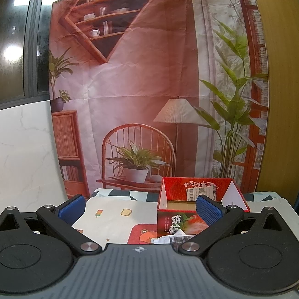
Checking the patterned tablecloth at x=120, y=218 against the white marble wall at x=5, y=161, the one with less depth is the patterned tablecloth.
Of the open red strawberry box at x=191, y=221 and point x=207, y=162, the shallower in depth is the open red strawberry box at x=191, y=221.
The printed room backdrop at x=143, y=103 appears at a camera distance of 0.797 meters.
In the comparison between point x=47, y=177 and point x=29, y=235, the closer to the camera is point x=29, y=235.
